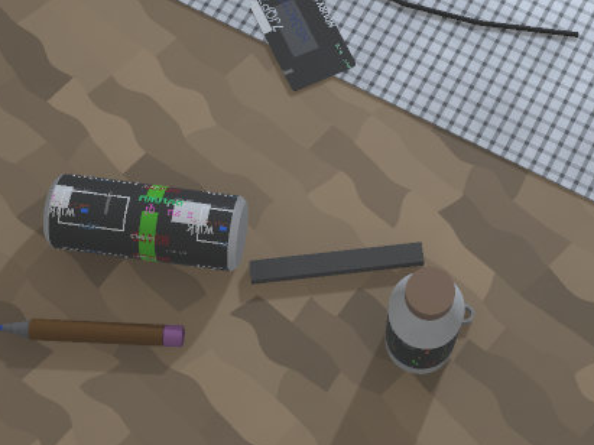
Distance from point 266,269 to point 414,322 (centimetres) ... 14.5
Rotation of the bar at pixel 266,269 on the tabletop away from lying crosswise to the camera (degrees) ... 6
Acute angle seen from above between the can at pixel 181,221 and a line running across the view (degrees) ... 9
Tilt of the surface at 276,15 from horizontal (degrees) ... 0
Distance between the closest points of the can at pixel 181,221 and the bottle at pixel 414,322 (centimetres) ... 11.1
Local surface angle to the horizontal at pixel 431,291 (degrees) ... 0
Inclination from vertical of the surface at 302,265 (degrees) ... 90
